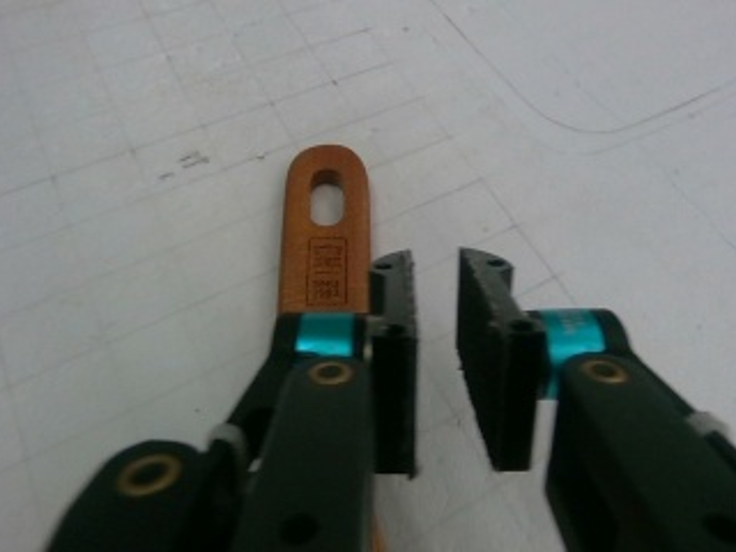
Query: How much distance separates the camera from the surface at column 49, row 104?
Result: 15.9 centimetres
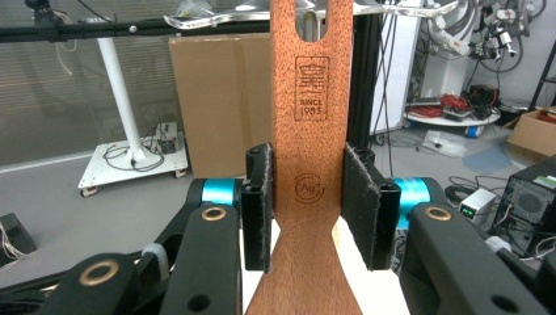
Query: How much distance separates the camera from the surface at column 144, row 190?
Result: 184.7 centimetres
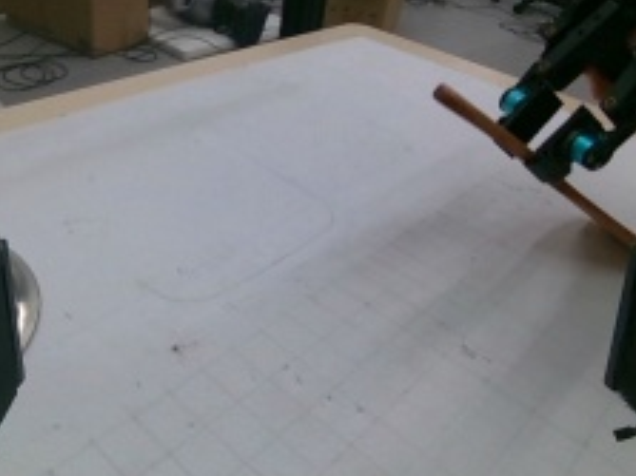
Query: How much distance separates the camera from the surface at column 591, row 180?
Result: 52.8 centimetres
